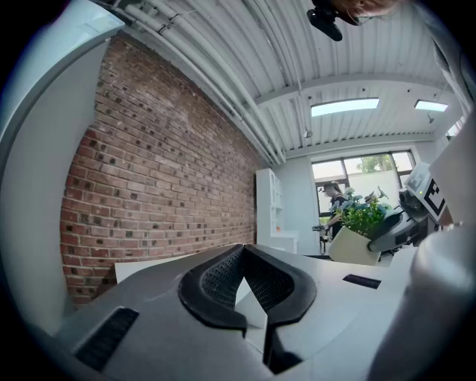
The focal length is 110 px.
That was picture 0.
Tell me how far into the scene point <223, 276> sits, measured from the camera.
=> 7.6 cm
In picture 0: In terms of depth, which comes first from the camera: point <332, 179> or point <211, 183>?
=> Point <211, 183>
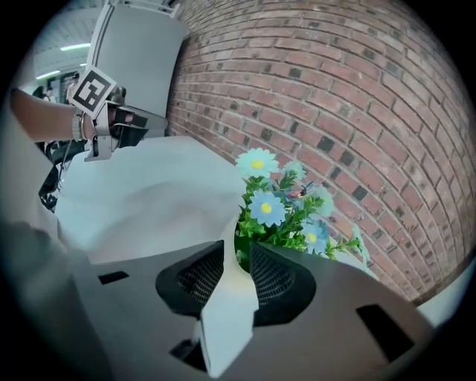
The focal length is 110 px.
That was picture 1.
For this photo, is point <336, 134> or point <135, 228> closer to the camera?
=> Point <135, 228>
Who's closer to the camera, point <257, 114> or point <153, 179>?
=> Point <153, 179>
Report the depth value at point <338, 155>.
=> 25.8 cm
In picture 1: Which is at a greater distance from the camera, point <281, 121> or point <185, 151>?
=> Point <185, 151>
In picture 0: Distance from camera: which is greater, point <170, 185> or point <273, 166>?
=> Point <273, 166>
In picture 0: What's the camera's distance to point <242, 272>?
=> 9.7 cm
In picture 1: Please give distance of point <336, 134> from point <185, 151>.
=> 54.9 cm
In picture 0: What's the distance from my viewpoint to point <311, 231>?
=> 227.4 cm
